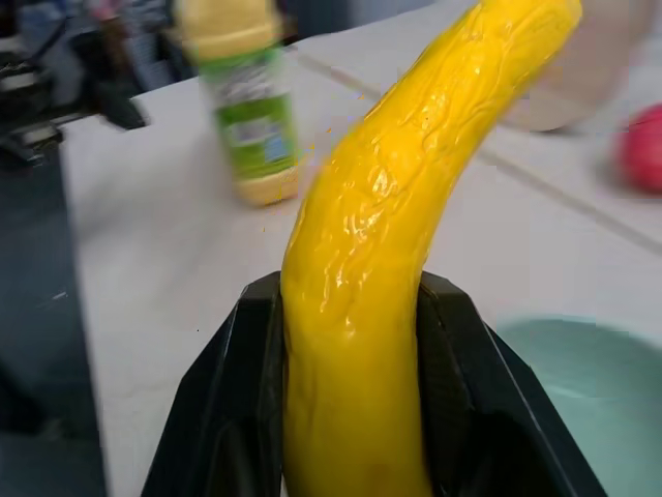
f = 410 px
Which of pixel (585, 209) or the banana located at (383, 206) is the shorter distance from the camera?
the banana located at (383, 206)
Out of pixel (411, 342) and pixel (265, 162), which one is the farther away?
pixel (265, 162)
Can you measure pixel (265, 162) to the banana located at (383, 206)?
262 mm
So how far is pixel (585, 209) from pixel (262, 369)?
334 mm
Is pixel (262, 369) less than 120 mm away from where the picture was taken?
yes
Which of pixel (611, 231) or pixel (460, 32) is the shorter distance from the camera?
pixel (460, 32)
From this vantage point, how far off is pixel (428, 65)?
84 mm
